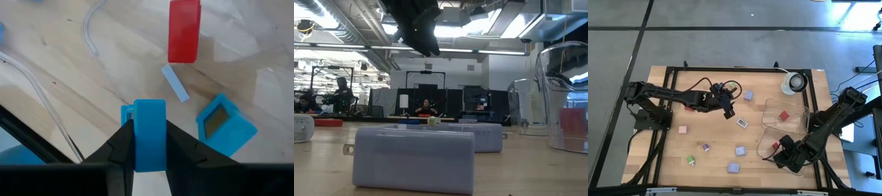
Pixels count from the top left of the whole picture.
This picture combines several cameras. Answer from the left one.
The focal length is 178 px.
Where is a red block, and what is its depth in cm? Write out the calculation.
Position in the image: (184, 31)
Opposite edges: (169, 30), (199, 31)
Apparent size = √((199 - 169)² + (31 - 30)²) = 30 px
Real size ≈ 1.8 cm
Distance from the camera = focal length · real size / apparent size = 178 · 1.8 / 30 = 10.7 cm
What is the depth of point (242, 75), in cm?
15.1
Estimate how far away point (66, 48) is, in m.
0.20
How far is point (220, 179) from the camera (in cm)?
4.5
